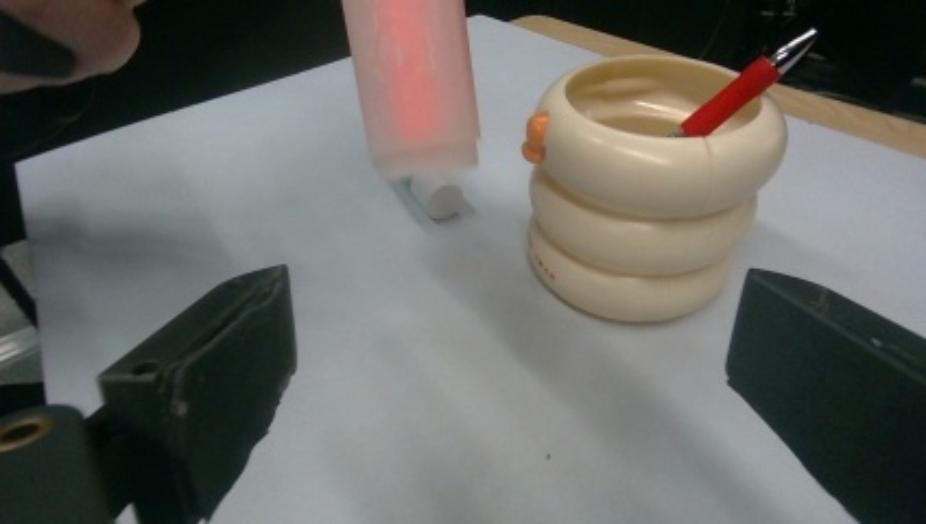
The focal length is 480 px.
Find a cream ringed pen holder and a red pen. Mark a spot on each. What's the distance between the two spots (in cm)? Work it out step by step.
Cream ringed pen holder: pixel (640, 193), depth ≈ 17.4 cm
Red pen: pixel (761, 75), depth ≈ 18.2 cm
Offset across the image ≈ 6.8 cm
Depth offset = 18.2 - 17.4 = 0.8 cm
Distance = sqrt(offset across the image^2 + depth offset^2) = sqrt(6.8^2 + 0.8^2) = 6.8 cm
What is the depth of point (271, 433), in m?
0.204
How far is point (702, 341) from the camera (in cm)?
22.4
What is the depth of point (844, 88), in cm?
163.2
